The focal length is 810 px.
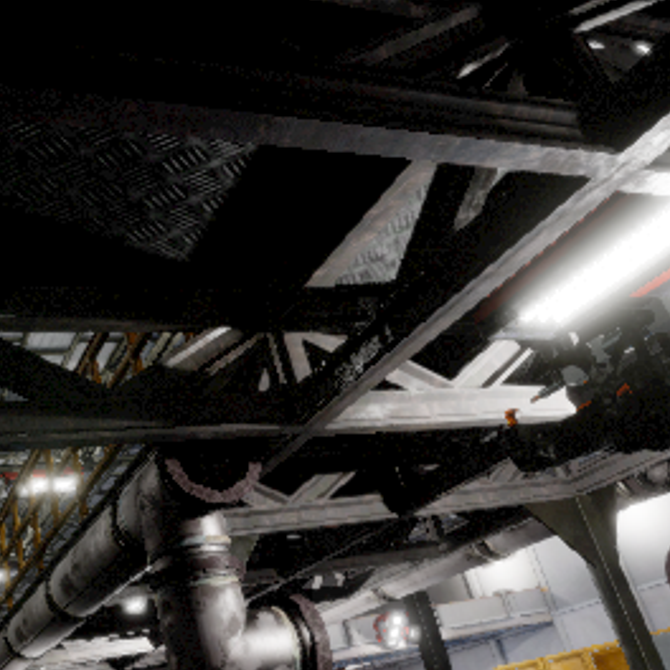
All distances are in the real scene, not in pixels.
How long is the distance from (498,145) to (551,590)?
3668 centimetres

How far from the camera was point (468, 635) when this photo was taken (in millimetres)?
33561

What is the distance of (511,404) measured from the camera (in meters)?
5.08

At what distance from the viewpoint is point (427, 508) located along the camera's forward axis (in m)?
6.96

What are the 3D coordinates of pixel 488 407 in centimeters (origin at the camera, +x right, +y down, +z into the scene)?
(83, 43, 497)

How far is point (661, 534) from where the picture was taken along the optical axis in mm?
32472

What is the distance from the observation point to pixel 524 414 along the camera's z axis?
16.5ft

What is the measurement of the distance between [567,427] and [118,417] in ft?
7.84

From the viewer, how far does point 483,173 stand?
10.5 ft

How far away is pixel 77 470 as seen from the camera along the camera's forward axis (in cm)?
756

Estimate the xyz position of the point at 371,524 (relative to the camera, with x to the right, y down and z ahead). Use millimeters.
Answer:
(261, 1635, 7092)

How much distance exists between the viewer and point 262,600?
10.1 m

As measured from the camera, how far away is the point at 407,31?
8.26 ft

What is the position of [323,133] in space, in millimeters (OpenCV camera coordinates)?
(-47, -506, 2124)

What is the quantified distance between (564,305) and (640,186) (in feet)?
6.67

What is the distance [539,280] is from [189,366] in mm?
1931
